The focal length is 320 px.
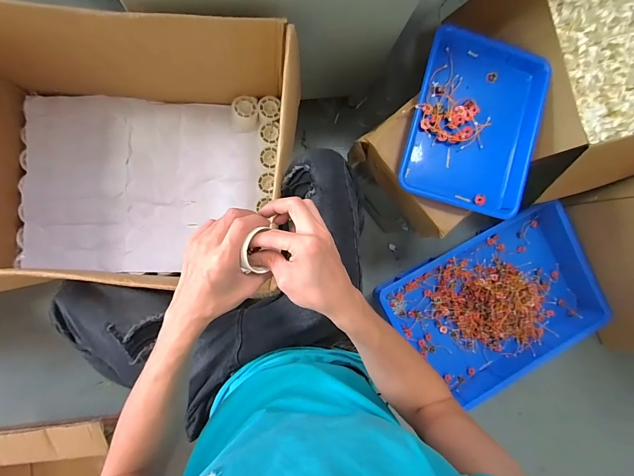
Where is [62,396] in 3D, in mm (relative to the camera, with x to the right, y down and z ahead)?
(-739, 461, 929)

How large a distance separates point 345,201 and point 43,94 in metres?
0.725

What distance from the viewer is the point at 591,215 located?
96.2 centimetres

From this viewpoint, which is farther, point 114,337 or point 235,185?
point 235,185

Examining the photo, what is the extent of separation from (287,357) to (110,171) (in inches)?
21.86

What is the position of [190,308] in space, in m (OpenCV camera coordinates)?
(-0.134, 0.074, 0.339)

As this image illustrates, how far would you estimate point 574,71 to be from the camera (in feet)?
2.782

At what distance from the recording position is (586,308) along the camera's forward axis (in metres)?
0.969

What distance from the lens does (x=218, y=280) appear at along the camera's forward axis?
1.087ft

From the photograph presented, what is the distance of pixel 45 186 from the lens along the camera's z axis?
2.250 feet

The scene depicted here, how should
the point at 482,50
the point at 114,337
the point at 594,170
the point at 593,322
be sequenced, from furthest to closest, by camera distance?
the point at 593,322 → the point at 594,170 → the point at 482,50 → the point at 114,337

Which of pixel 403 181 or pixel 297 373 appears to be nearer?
pixel 297 373

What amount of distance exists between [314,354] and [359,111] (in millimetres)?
710

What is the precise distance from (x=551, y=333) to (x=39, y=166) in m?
1.407

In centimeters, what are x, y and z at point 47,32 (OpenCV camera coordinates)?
(-49.0, -37.3, 58.2)

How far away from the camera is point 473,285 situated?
963 mm

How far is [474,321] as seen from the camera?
96.8 centimetres

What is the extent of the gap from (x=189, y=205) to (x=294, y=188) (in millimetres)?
350

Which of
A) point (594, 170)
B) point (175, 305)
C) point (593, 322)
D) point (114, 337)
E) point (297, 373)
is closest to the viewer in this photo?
point (175, 305)

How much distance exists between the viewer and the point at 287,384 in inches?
17.67

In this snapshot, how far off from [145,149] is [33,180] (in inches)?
9.37

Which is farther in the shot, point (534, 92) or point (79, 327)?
point (534, 92)

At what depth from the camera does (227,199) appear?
735 mm
